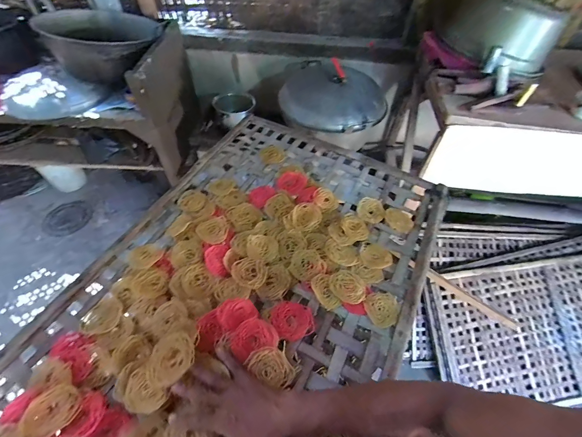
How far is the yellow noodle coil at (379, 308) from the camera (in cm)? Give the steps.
Opposite edges: (364, 308), (399, 308)
Actual size ≈ 6.8 cm
Size in the image = 399 - 364 = 35 px
Focal length ≈ 290 px
Depth = focal length * actual size / size in the image = 290 * 6.8 / 35 = 56.3 cm
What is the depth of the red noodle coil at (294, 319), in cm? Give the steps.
Opposite edges: (269, 320), (314, 320)
Actual size ≈ 8.5 cm
Size in the image = 314 - 269 = 45 px
Depth = focal length * actual size / size in the image = 290 * 8.5 / 45 = 54.8 cm
